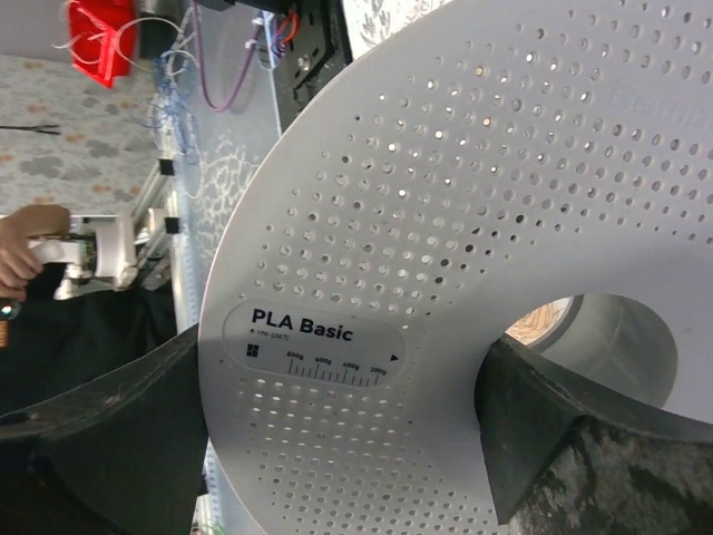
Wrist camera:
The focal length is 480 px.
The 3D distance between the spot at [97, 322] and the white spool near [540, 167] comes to 1.080 m.
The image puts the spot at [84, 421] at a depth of 0.071 m.
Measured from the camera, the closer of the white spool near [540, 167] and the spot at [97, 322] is the white spool near [540, 167].
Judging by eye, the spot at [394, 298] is 0.114 m from the camera.
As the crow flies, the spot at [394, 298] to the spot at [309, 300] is 0.020 m.
